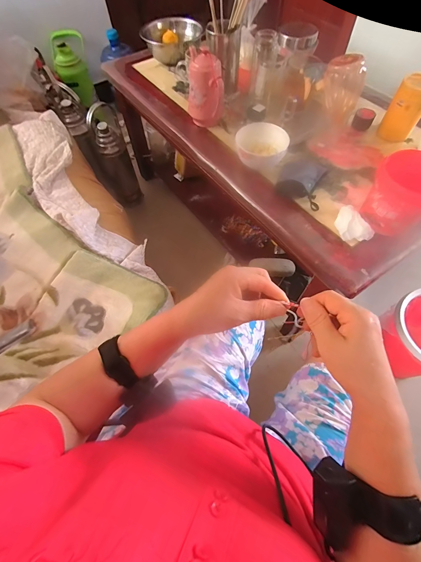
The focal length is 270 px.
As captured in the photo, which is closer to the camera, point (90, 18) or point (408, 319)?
point (408, 319)

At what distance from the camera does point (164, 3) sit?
1.755m

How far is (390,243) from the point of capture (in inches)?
22.65

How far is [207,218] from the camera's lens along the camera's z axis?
3.717ft

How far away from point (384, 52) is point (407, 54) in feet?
0.382

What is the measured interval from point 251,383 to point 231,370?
0.338m

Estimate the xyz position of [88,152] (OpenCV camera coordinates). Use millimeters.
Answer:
(-552, -578, 1220)

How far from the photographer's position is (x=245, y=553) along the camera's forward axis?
0.725ft

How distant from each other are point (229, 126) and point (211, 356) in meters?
0.662

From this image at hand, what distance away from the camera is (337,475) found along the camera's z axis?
0.249 m

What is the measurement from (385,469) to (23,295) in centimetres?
71.0

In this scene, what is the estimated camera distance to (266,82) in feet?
2.599

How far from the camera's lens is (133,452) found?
11.18 inches

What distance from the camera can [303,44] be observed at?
903 millimetres

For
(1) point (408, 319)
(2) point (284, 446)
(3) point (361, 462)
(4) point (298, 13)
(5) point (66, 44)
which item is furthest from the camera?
(4) point (298, 13)

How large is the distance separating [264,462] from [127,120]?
1.295 metres

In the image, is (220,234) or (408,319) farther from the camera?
(220,234)

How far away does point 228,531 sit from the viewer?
0.772 feet

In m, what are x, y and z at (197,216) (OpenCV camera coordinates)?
(-0.054, -0.278, 1.158)

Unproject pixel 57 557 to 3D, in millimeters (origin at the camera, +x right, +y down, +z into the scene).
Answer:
(-96, 174, 171)

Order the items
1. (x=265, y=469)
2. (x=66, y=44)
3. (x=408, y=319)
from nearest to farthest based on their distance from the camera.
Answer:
(x=265, y=469) < (x=408, y=319) < (x=66, y=44)

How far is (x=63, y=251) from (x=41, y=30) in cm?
138.0

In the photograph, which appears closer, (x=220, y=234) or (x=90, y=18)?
(x=220, y=234)
